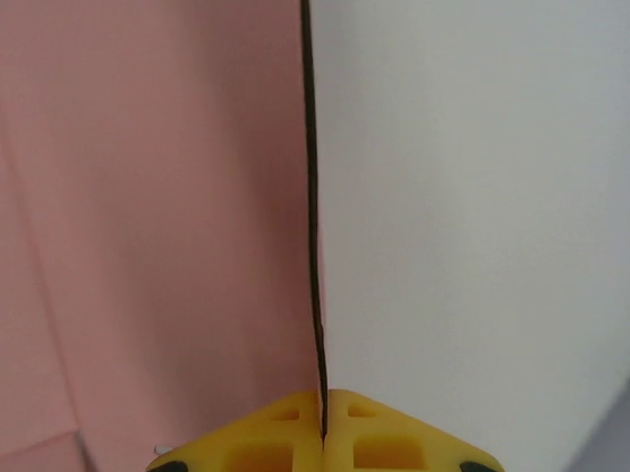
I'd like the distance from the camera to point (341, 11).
The depth is 19.1 centimeters.
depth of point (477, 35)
Depth: 24.3 centimeters.
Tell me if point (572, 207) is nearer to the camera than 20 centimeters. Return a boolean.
False
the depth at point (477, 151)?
The depth is 26.0 centimeters.
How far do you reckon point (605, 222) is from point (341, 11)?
Estimated: 31.5 centimeters.
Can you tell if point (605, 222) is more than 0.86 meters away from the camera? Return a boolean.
False
